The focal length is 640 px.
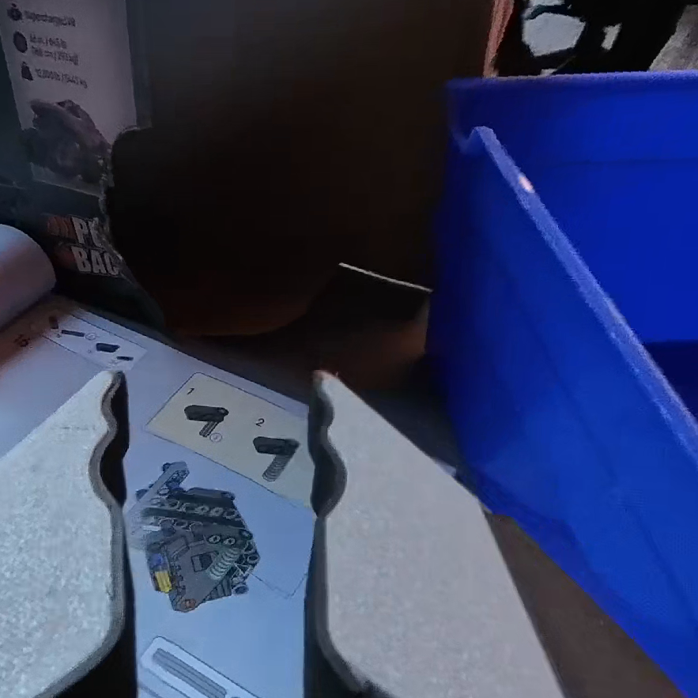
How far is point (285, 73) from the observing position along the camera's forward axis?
0.761 feet

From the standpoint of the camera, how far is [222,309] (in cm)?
27.5

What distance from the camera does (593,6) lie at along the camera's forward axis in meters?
1.798

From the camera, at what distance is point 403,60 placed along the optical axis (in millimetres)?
239

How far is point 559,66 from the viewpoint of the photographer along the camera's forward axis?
7.702ft

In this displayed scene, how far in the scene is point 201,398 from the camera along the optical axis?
24.5 cm

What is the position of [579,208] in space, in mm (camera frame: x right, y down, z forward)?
(75, -46, 260)

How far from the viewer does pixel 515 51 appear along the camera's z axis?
223.2cm

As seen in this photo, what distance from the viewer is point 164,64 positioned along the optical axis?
20.9 cm

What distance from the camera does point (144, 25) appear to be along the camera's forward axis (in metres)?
0.199
